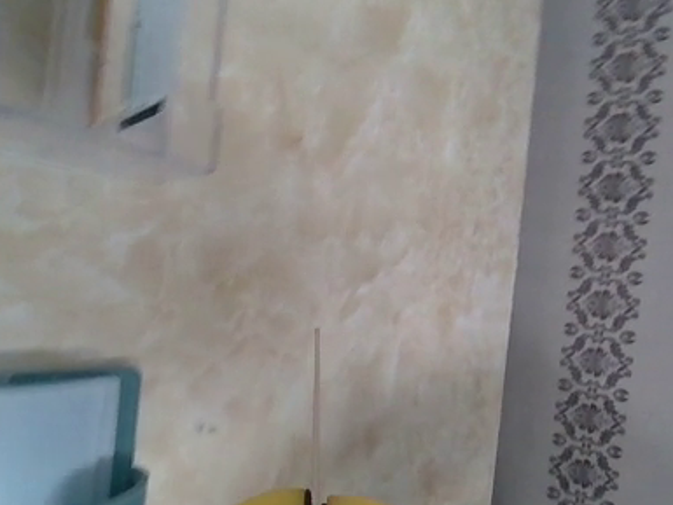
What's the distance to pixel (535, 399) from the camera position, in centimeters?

74.1 cm

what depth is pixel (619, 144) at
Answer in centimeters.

70.1 cm

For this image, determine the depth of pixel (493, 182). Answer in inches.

24.2 in

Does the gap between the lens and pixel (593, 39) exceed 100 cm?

No

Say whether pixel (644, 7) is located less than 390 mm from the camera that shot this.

No

